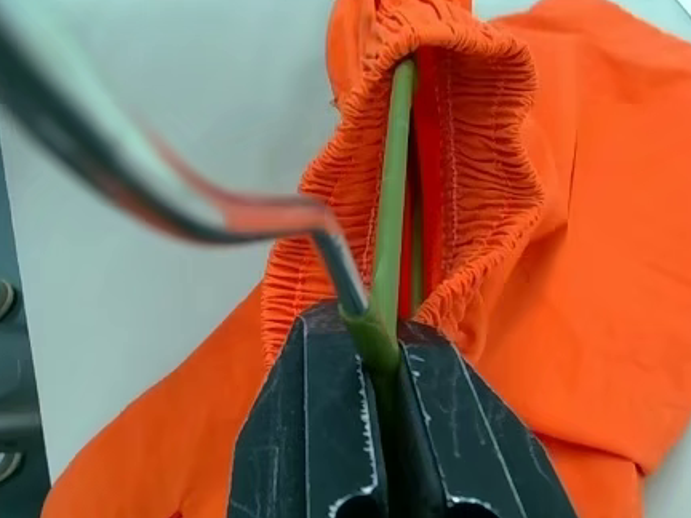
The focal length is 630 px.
Could you estimate how far the gathered waistband at (453, 125) is from the camera in metres? Return JSON.
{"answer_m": 0.123}
The spot at pixel (619, 362) is how far from the camera in metres? Return JSON.
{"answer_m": 0.232}
What's the distance to the spot at pixel (109, 459) from the camera position in metres? Return JSON.
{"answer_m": 0.244}
